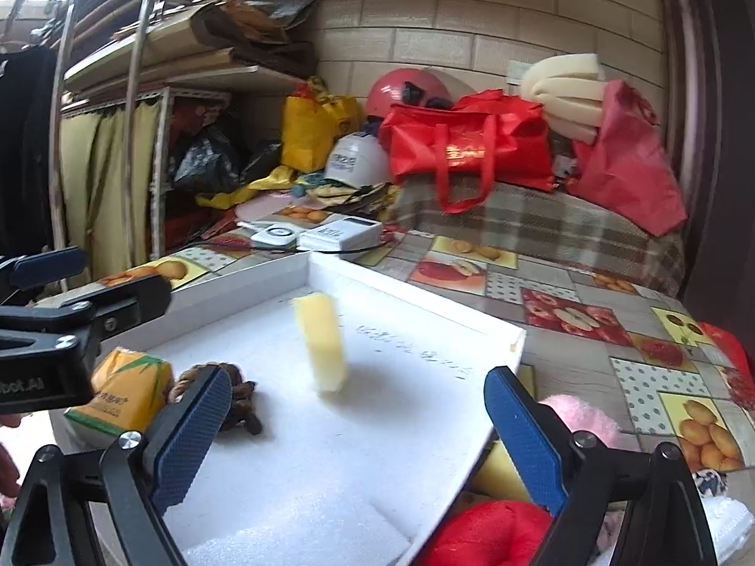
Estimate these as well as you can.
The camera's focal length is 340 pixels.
> The yellow sponge at pixel (325, 348) is not as close as the pink pompom to which side edge of the photo, right or left?
A. left
B. right
B. right
> In standard image pixel coordinates, would the check x(the pink pompom) > x(the tissue pack) pass?
A. yes
B. no
A. yes
> With left and right reversed by mistake, which of the yellow sponge at pixel (325, 348) or the tissue pack would be picked as 'the one on the left'?
A. the tissue pack
B. the yellow sponge
B. the yellow sponge
> If paint floods the photo upward from the bottom, does the yellow-green sponge at pixel (499, 475) stay clear of it longer than the tissue pack?
A. no
B. yes
A. no
> Sweeping upward from the bottom border of the picture, would the yellow sponge at pixel (325, 348) be reached after the yellow-green sponge at pixel (499, 475)?
A. yes
B. no
A. yes
